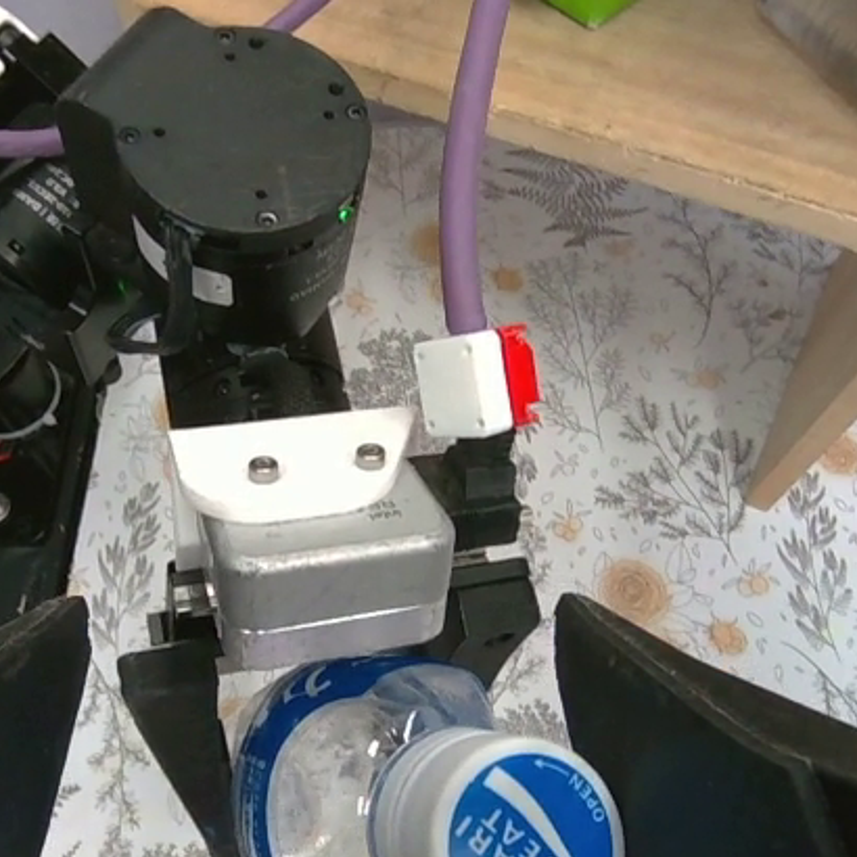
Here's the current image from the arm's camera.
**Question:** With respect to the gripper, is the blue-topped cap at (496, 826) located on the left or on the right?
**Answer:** Right.

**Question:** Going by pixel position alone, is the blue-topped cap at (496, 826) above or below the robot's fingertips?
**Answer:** Below.

